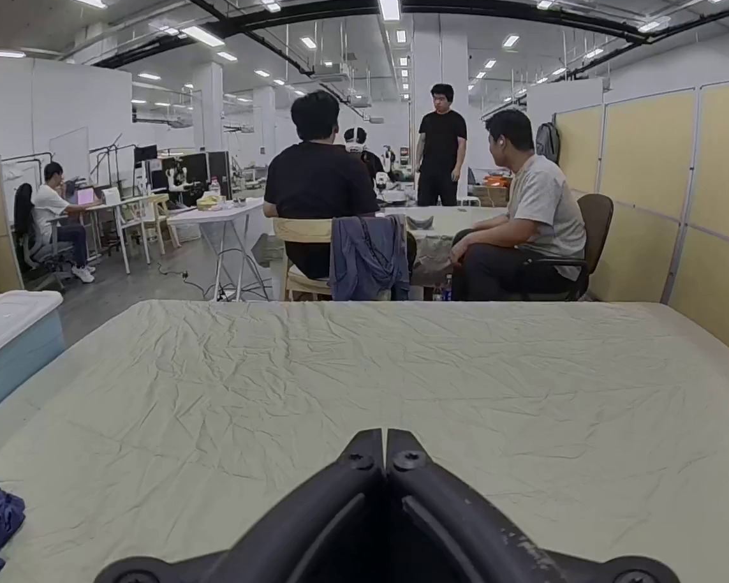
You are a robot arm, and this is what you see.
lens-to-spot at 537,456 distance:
0.52 m
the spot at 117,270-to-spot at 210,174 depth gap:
2.79 m
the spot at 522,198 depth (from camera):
1.32 m
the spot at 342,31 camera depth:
6.35 m
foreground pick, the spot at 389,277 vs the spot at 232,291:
the spot at 389,277
